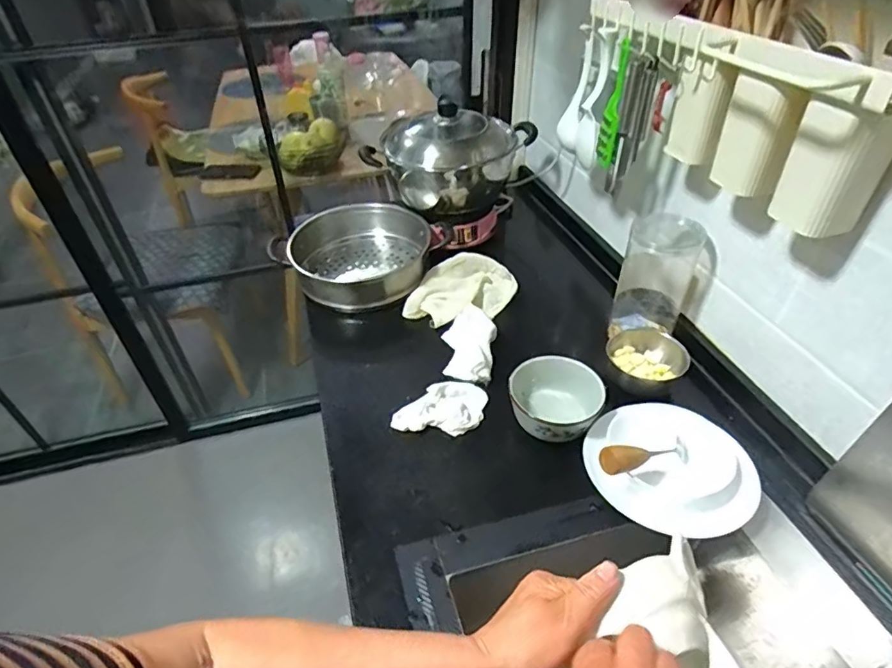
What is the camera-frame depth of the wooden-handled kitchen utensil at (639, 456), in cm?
61.3
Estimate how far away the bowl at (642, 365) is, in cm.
74.8
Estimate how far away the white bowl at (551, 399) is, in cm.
70.8
